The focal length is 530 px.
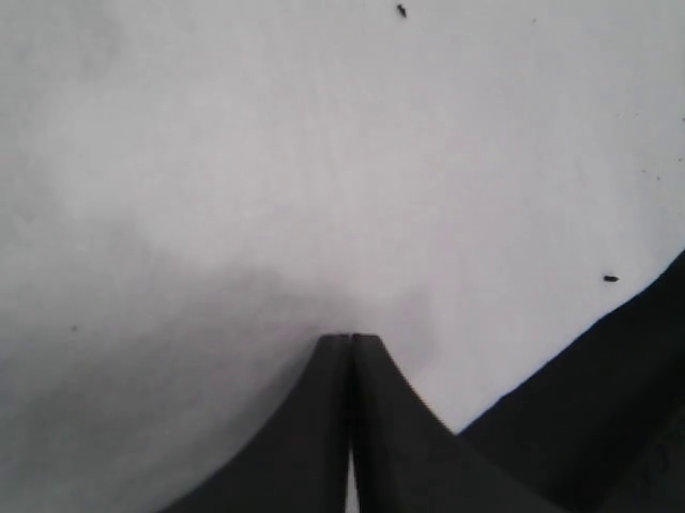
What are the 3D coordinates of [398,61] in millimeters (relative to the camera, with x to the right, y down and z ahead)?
(15, -47, 145)

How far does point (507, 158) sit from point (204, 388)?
0.118m

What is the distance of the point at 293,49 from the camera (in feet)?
0.407

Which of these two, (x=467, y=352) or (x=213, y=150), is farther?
(x=467, y=352)

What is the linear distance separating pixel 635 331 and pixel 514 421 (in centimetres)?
8.2

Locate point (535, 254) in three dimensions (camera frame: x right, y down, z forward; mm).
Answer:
(64, 7, 177)

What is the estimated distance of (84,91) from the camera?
96mm

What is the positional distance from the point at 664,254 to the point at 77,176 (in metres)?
0.235

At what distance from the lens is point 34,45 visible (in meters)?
0.092

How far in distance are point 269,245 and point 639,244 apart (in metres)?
0.175

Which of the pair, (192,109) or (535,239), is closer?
(192,109)

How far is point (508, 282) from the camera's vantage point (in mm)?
167

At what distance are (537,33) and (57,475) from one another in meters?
0.188

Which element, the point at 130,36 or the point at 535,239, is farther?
the point at 535,239

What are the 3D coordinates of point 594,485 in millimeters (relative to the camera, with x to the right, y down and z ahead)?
(86, 87, 184)

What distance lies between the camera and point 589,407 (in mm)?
186

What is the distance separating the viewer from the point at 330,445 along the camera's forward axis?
7.6cm

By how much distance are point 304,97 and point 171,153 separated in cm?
3.6

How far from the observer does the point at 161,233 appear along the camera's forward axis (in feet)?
0.336

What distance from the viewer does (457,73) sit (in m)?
0.159

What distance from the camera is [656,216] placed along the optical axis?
0.233 meters

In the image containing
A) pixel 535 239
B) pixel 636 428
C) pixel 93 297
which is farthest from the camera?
pixel 636 428

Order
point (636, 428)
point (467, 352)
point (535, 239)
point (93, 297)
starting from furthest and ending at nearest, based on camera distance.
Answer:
point (636, 428), point (535, 239), point (467, 352), point (93, 297)
